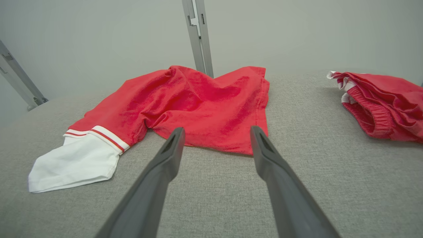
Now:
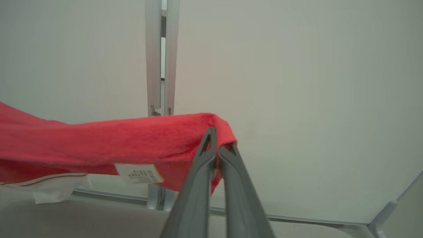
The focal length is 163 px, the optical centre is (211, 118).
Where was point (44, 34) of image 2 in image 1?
out of view
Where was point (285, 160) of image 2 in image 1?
[316, 41]
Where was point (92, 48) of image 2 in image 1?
out of view
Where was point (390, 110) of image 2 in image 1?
out of view
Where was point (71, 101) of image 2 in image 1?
[134, 34]
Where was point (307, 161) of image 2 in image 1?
[339, 36]
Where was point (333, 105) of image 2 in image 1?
out of view
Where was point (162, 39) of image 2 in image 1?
out of view
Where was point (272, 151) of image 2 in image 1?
[303, 33]
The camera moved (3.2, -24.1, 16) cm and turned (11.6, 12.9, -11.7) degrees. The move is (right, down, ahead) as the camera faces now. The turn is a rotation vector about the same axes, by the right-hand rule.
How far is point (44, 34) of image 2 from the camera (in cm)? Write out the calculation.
Same point in image 1: out of view, so can't triangulate
Depth ~ 42.6 cm
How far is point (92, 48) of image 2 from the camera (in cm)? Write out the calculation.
Same point in image 1: out of view, so can't triangulate
Depth ~ 44.3 cm
